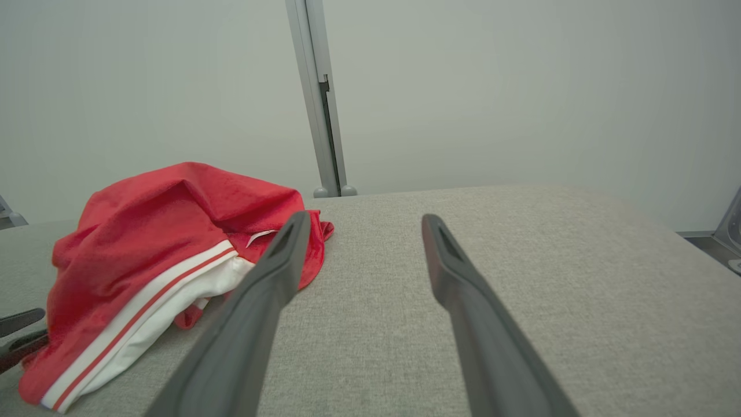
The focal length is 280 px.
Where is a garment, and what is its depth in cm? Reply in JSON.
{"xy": [157, 255], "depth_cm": 19.4}
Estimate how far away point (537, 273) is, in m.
0.240
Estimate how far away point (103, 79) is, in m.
0.599
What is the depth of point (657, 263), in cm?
24.1
